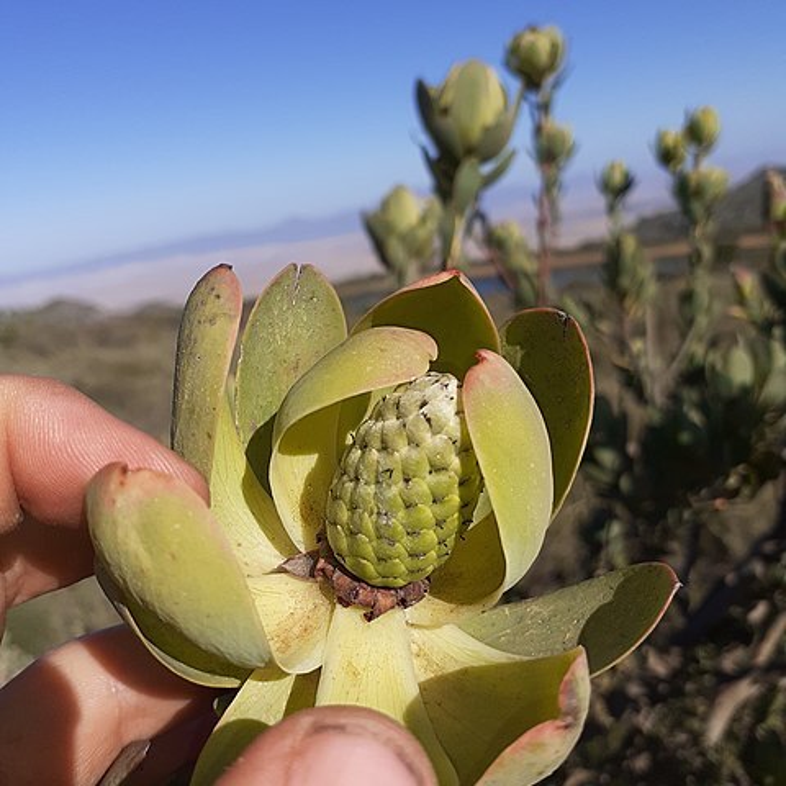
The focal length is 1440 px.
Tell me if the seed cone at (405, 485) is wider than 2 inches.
no
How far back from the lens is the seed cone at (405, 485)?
7.1 inches
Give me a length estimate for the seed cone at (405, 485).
1.1 inches
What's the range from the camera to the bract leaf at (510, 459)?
6.6 inches
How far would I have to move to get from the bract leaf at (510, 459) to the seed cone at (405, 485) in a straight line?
0.7 inches
